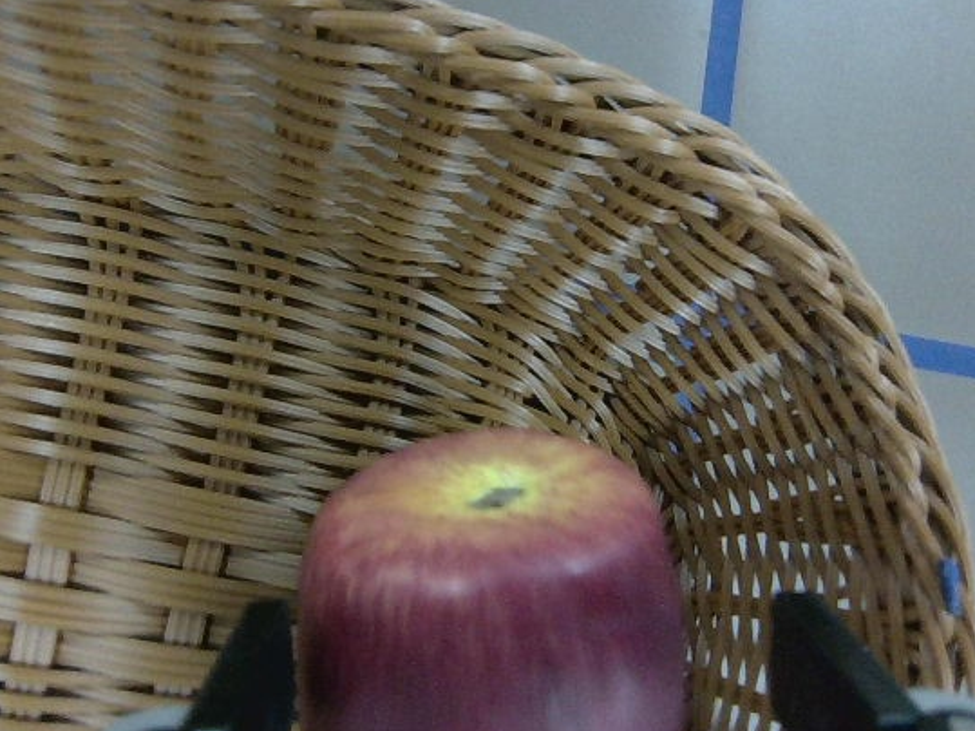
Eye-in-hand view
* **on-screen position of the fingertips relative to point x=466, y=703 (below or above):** Above
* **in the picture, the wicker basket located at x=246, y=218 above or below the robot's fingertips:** Above
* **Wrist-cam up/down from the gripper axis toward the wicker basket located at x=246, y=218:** Up
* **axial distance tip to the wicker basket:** 5 cm
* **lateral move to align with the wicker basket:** Left 7 cm
